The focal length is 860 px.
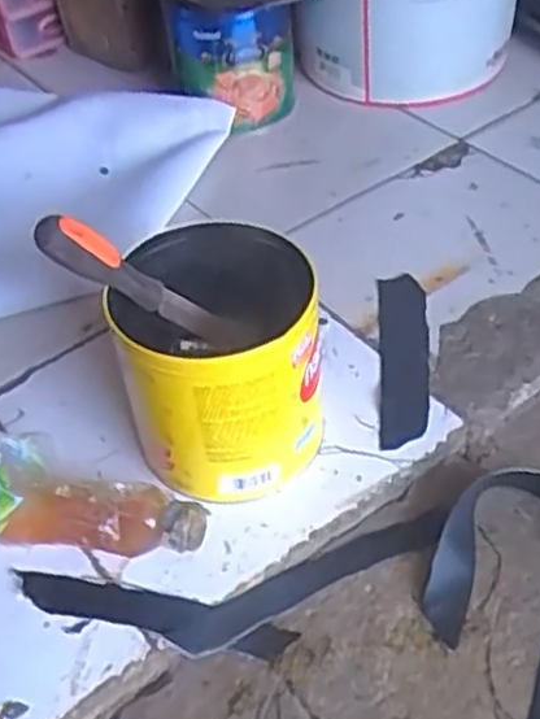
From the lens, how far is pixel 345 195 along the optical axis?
92.3cm

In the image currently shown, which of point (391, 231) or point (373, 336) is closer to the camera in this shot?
point (373, 336)

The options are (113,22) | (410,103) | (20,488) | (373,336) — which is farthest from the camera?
(113,22)

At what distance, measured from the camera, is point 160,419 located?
2.020ft

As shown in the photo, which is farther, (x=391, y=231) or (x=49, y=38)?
(x=49, y=38)

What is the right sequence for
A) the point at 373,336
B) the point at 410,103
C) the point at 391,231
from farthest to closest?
the point at 410,103
the point at 391,231
the point at 373,336

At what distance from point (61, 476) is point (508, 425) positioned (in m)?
0.358

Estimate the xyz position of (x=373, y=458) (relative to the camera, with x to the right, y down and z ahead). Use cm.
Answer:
(8.0, 7.7, 68.0)

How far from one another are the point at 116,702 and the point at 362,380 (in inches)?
12.35

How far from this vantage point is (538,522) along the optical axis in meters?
0.649

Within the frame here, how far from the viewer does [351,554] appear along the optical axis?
0.641m

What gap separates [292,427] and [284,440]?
0.011m

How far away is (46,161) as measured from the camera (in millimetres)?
963

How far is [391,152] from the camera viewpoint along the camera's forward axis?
1.002 metres

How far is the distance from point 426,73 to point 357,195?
0.628ft

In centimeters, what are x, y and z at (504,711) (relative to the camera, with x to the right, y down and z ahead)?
(14.6, 21.9, 55.3)

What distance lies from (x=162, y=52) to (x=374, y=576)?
2.502 feet

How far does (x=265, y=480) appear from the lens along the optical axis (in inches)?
25.55

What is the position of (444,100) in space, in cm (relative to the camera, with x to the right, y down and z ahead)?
(20.8, -30.8, 101.7)

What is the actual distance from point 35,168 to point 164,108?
0.525 ft

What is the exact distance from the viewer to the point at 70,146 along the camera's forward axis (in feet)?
3.190

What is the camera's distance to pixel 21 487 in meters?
0.632

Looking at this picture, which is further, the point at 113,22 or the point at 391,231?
the point at 113,22
